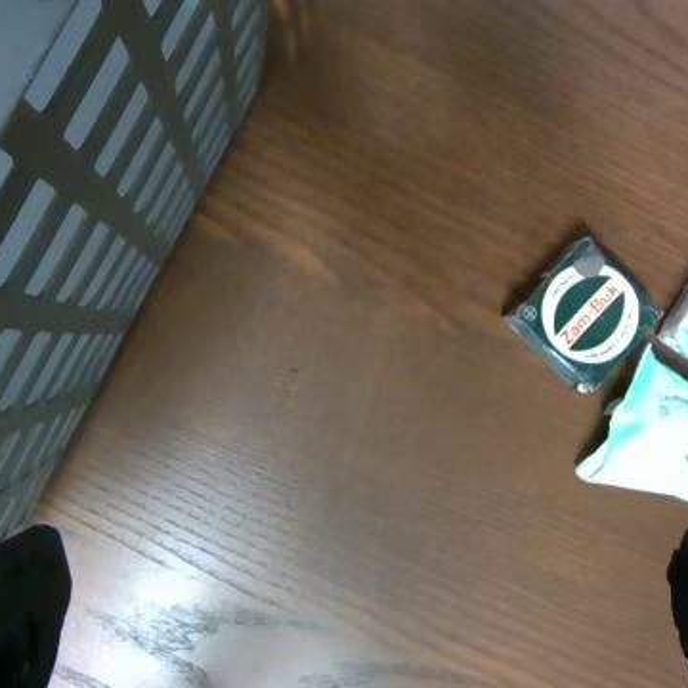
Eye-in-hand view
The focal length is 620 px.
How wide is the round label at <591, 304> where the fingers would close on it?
Roughly 5.4 centimeters

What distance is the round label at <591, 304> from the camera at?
Roughly 34.3 centimeters

